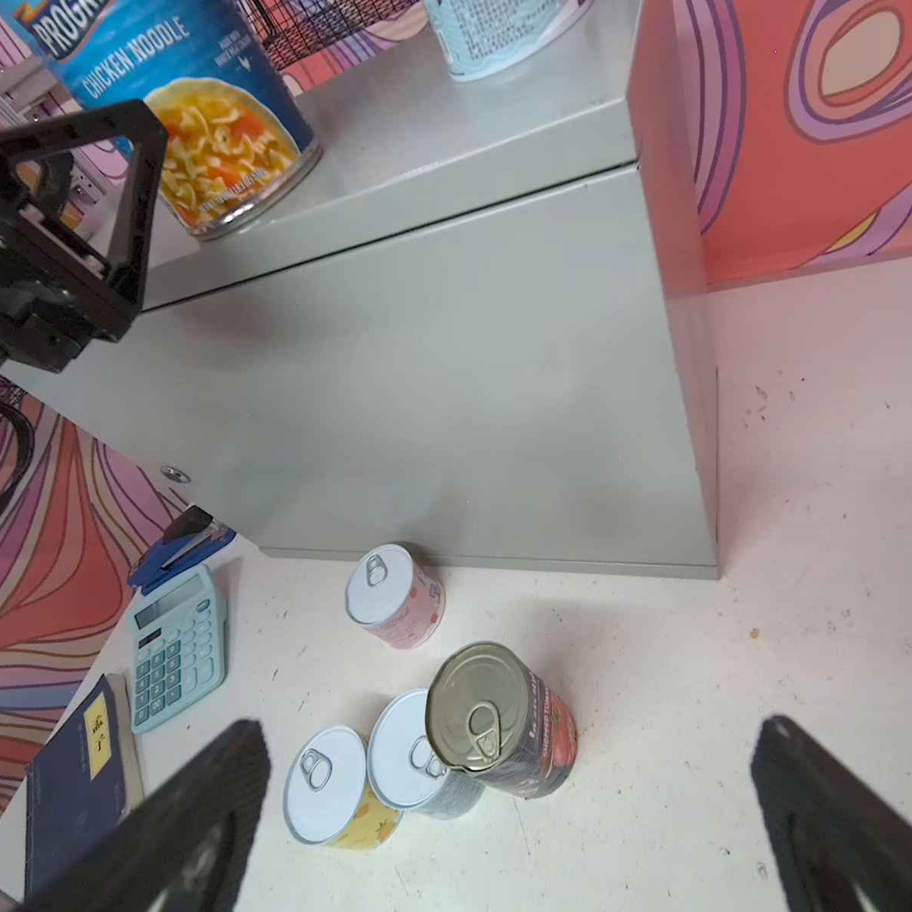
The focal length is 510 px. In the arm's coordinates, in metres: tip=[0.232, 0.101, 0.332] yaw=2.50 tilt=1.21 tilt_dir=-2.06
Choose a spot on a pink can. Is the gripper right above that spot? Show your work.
Pink can: at (394, 596)
Where the gripper would land: (698, 871)
Offset right in the picture ≈ -0.213 m
Offset up in the picture ≈ 0.188 m
Picture right, in the arm's axes = (cos(yaw), sin(yaw)) = (cos(2.50), sin(2.50)) = (-0.801, 0.598)
Picture up, in the arm's axes = (-sin(yaw), cos(yaw)) = (-0.598, -0.801)
Move = offset right × picture right + offset up × picture up = -0.213 × (-0.801, 0.598) + 0.188 × (-0.598, -0.801) = (0.058, -0.278) m
Target = tip + move = (0.232, 0.101) + (0.058, -0.278) = (0.290, -0.177) m
Length of the move = √(0.058² + (-0.278)²) = 0.284 m
Lined up (within 0.02 m)? 0.284 ≥ 0.02, so no
